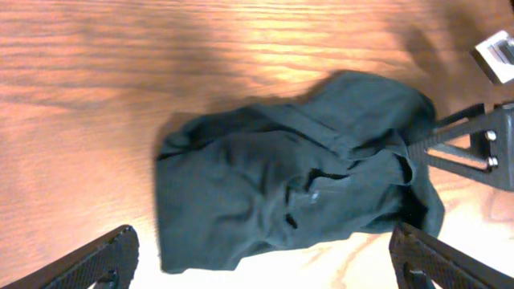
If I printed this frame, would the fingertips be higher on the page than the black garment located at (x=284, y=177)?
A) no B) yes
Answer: A
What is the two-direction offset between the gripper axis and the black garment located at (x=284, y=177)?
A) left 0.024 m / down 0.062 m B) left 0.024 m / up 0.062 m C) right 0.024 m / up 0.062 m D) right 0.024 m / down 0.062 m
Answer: D
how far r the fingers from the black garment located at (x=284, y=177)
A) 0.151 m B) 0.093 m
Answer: A
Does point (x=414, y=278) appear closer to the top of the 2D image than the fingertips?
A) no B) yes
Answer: A
